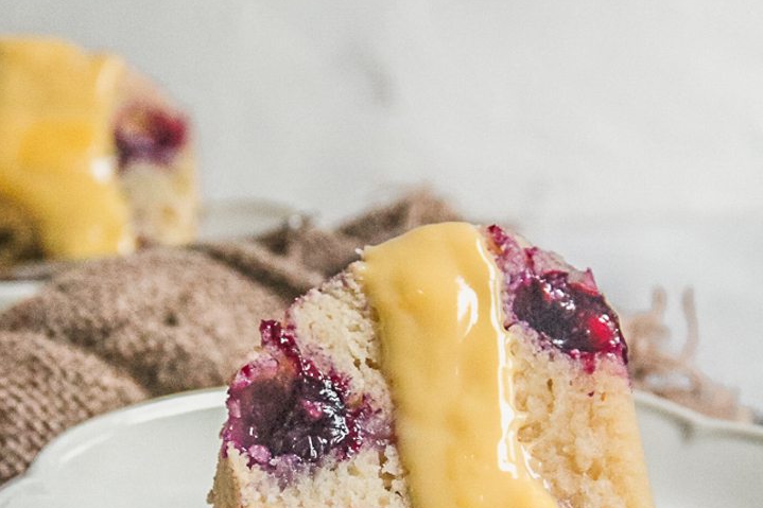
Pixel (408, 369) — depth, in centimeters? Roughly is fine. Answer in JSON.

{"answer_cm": 34}

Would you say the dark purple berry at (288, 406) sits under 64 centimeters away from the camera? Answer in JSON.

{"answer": true}

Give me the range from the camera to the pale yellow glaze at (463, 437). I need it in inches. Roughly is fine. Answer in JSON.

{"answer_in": 13}

